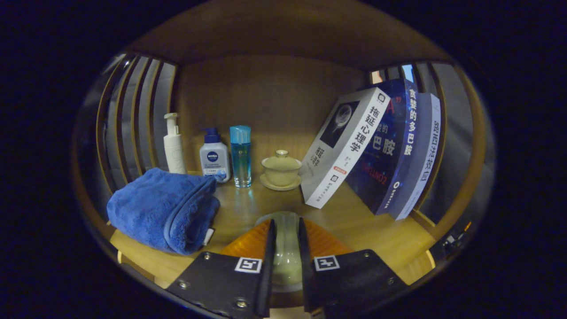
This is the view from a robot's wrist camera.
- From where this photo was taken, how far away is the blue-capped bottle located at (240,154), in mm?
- 269 millimetres
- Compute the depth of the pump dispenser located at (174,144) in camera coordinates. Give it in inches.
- 9.3 inches
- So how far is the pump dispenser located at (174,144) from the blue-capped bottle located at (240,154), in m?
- 0.156 metres
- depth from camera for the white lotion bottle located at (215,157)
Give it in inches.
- 10.9 inches
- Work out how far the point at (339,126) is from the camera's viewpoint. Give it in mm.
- 244 millimetres
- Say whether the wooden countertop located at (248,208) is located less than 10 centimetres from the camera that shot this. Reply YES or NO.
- NO
